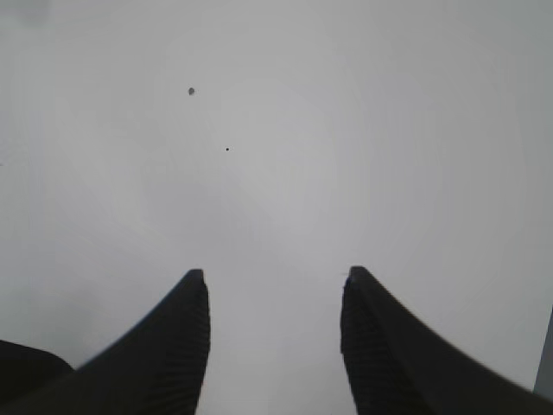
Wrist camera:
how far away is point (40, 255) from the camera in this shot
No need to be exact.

13 in

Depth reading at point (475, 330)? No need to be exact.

16 in

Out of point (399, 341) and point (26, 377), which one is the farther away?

point (26, 377)

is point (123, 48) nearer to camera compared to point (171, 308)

no

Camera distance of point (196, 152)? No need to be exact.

14 in

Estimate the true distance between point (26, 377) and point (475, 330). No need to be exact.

15 in

